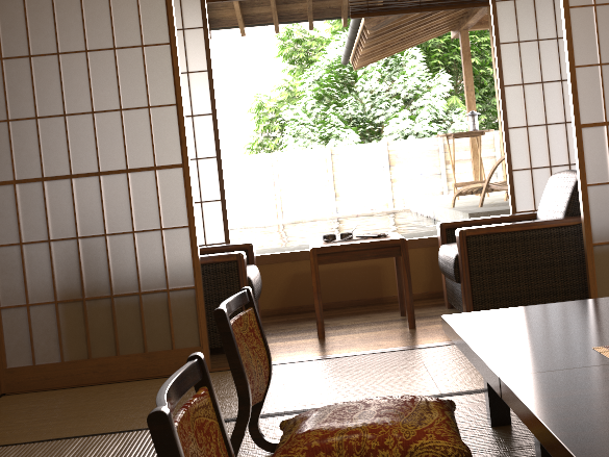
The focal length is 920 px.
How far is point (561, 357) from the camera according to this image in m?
2.33

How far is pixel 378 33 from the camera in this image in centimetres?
857

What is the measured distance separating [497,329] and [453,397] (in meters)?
0.74

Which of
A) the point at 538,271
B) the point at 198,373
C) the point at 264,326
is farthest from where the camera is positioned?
the point at 264,326

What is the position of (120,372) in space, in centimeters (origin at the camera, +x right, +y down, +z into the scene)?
(-88, 69, 454)

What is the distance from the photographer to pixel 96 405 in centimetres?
407

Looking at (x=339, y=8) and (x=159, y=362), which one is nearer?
(x=159, y=362)

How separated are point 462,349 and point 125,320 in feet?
16.6

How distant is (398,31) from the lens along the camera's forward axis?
29.9 ft

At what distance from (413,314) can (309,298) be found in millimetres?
1266

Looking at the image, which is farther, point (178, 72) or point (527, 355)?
point (178, 72)

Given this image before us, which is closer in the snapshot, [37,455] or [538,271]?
[37,455]

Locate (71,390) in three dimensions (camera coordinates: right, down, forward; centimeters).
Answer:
(-108, 75, 444)

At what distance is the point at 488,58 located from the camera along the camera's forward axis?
18.4m

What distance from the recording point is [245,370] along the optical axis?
2.70 metres

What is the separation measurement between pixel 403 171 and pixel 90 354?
8139 millimetres

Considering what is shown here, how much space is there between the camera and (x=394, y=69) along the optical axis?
18002mm

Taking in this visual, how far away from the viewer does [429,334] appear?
4819mm

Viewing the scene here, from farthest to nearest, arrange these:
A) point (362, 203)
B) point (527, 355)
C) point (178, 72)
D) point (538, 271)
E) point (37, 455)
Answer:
1. point (362, 203)
2. point (538, 271)
3. point (178, 72)
4. point (37, 455)
5. point (527, 355)

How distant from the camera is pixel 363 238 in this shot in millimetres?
5219

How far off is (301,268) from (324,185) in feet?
20.1

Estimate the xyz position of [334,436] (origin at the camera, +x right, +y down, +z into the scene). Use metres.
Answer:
(0.09, 0.58, 2.59)

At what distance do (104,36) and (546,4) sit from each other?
5.43 m
